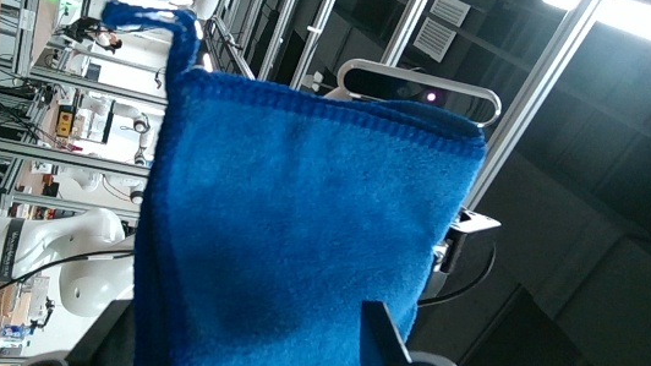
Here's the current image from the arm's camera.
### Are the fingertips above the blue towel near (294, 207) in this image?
no

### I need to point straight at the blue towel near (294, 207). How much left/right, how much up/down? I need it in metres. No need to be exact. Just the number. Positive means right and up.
[0.02, 0.05]

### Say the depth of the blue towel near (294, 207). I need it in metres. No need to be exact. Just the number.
0.15

